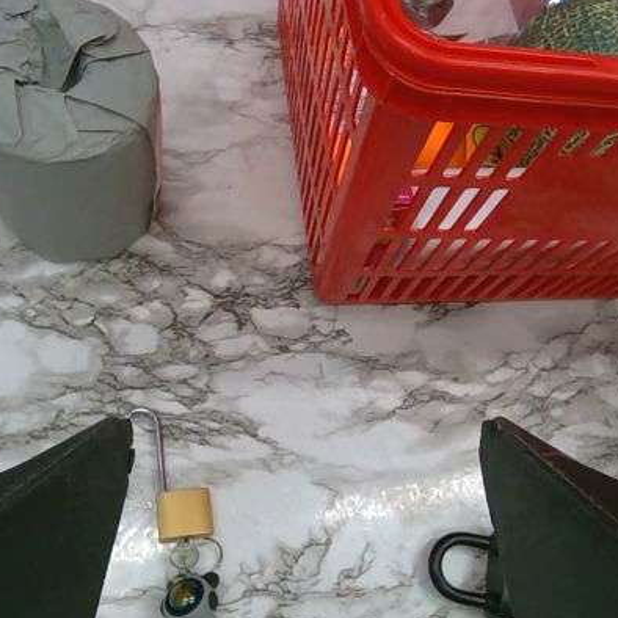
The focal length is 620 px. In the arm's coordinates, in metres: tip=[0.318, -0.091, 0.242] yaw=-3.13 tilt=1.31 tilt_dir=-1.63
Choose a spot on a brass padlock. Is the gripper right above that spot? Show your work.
Brass padlock: pixel (185, 516)
Spot straight below the gripper: (224, 547)
Error right in the picture ≈ -0.024 m
Error up in the picture ≈ 0.014 m
Picture right, in the arm's axes = (cos(yaw), sin(yaw)) = (cos(-3.13), sin(-3.13)) = (-1.000, -0.012)
Picture up, in the arm's axes = (-sin(yaw), cos(yaw)) = (0.012, -1.000)
Move = error right * picture right + error up * picture up = -0.024 * (-1.000, -0.012) + 0.014 * (0.012, -1.000) = (0.024, -0.014) m
Target = tip + move = (0.318, -0.091) + (0.024, -0.014) = (0.342, -0.105) m
Length of the move = sqrt(0.024^2 + (-0.014)^2) = 0.028 m
Lined up (within 0.02 m)? 0.028 >= 0.02, so no
